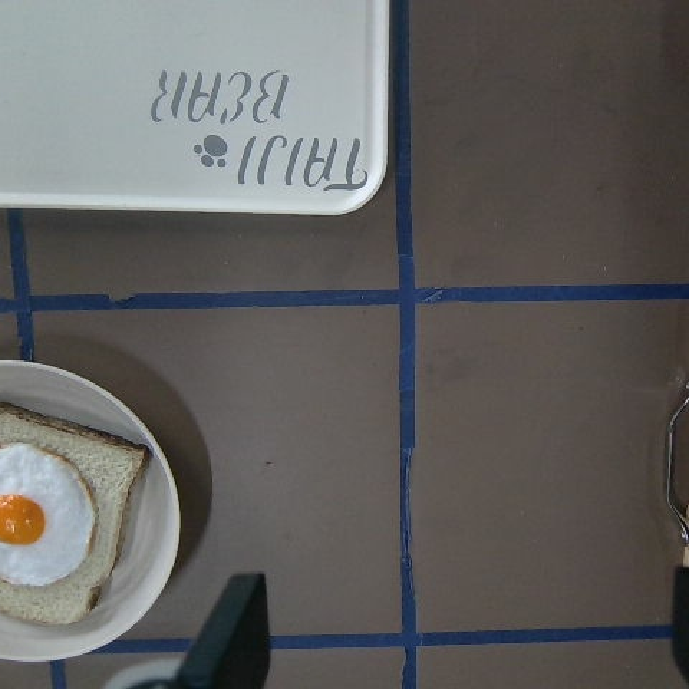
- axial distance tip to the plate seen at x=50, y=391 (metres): 0.262
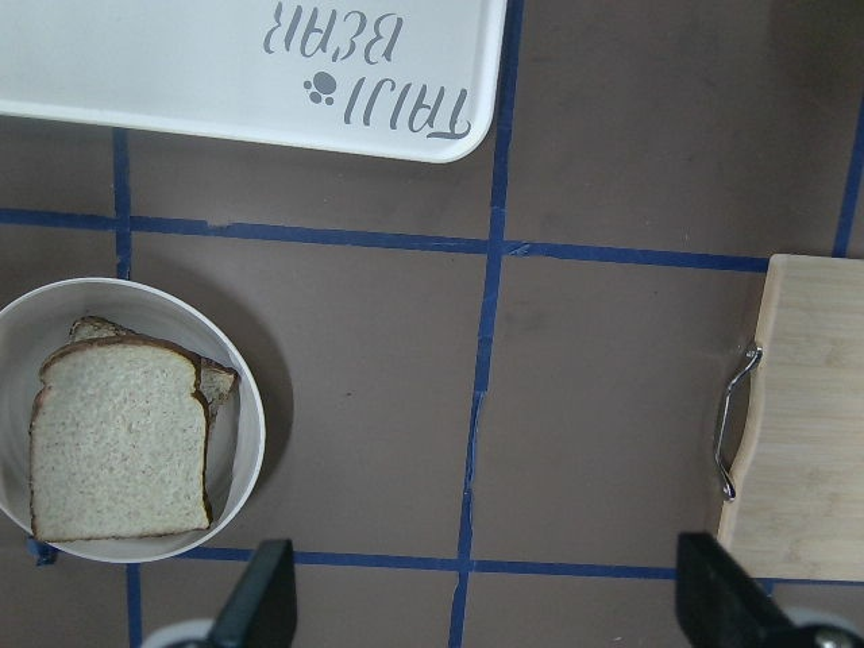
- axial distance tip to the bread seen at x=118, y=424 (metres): 0.231
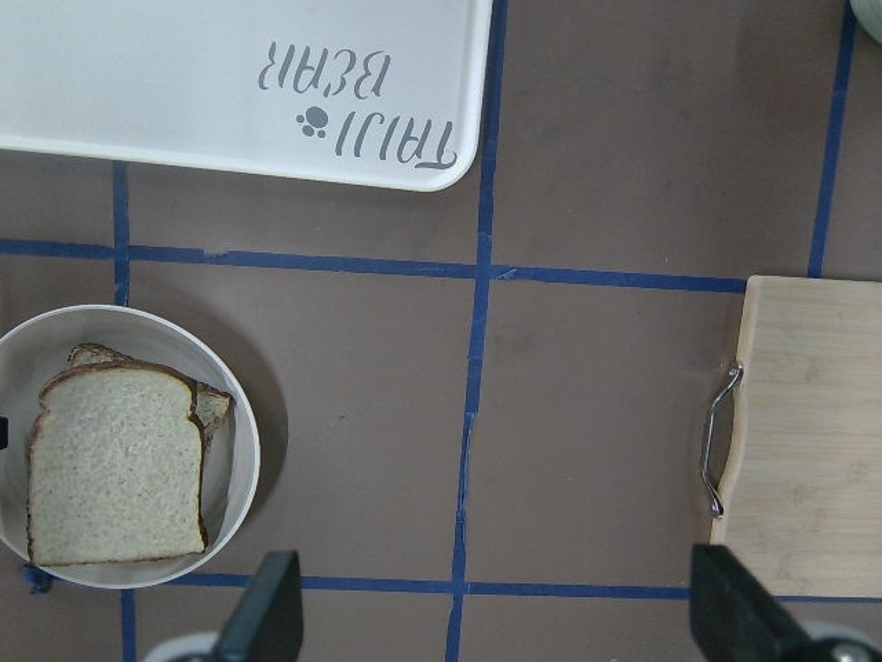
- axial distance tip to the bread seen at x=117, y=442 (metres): 0.246
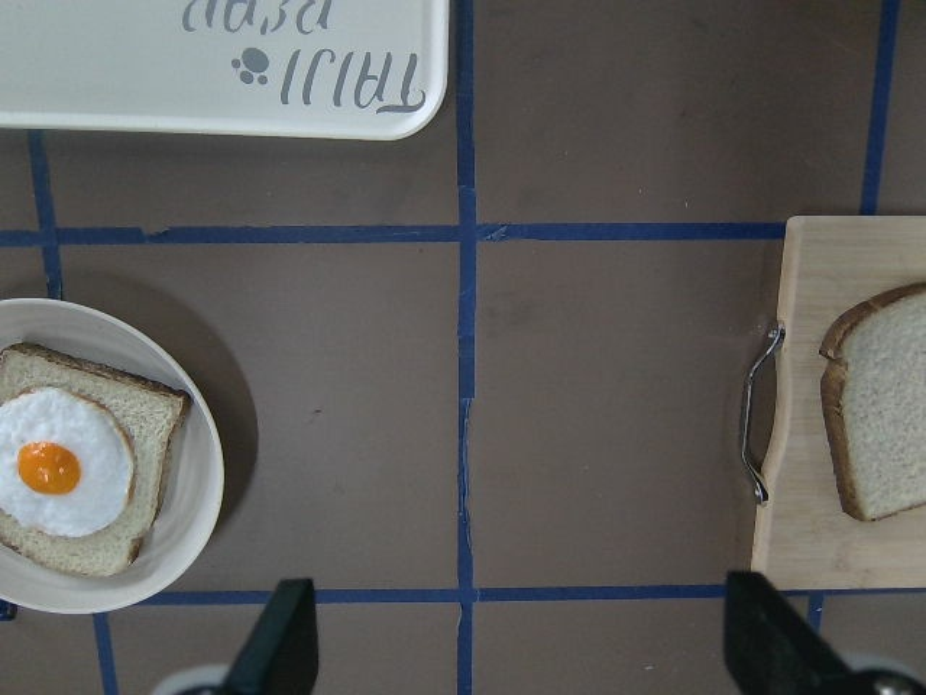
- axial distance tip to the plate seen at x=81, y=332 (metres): 0.238
